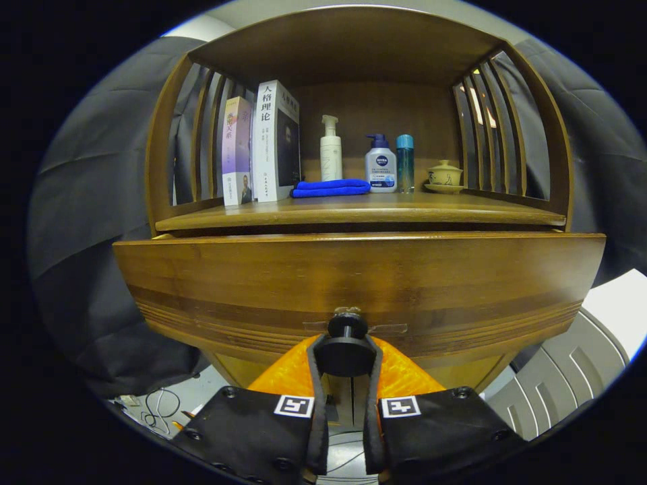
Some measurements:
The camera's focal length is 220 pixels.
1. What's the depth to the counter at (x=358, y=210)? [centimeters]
19.4cm
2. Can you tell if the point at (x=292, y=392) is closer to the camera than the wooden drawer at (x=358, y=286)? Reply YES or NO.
YES
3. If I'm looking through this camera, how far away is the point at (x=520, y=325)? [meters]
0.124m
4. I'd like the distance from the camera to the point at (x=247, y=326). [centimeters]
16.6cm
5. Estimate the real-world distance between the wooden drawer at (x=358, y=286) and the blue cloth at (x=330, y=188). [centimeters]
25.9cm
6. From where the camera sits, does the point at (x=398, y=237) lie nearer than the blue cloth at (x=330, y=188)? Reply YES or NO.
YES
